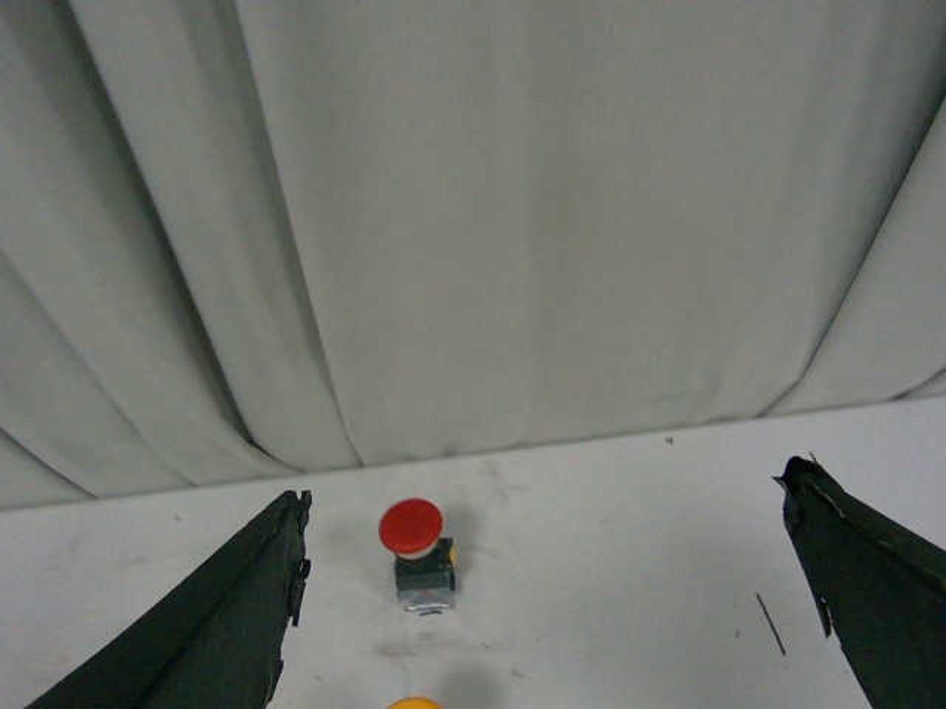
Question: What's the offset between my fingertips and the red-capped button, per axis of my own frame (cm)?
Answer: 4.6 cm left; 18.5 cm down; 16.9 cm forward

